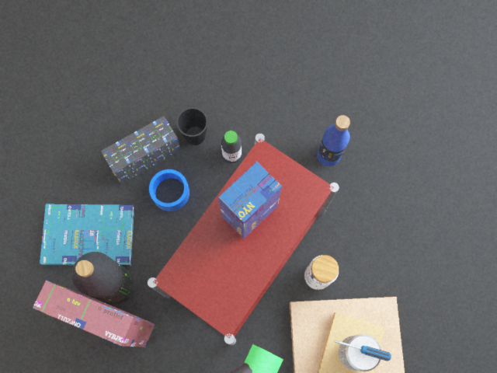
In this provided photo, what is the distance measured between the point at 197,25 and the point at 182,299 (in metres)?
0.79

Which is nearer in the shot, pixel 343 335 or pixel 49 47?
pixel 343 335

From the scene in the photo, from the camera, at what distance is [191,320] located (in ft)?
4.72

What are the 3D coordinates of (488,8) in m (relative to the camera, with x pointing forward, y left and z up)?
(1.658, -0.650, 0.481)

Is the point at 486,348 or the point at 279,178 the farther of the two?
the point at 486,348

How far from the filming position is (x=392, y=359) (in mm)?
1385

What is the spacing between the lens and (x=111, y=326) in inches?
45.35

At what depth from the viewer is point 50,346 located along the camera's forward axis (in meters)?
1.42

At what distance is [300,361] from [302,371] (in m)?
0.02

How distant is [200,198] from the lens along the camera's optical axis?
59.63 inches

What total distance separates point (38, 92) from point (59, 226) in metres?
0.37

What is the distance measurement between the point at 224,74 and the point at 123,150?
350 millimetres

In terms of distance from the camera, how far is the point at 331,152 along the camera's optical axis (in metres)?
1.44

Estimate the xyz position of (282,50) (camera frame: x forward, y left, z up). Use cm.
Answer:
(162.2, -9.0, 36.2)

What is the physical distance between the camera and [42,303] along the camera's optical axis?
3.814ft

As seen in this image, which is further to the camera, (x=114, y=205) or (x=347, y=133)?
(x=114, y=205)

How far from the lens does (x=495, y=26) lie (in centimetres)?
164.4
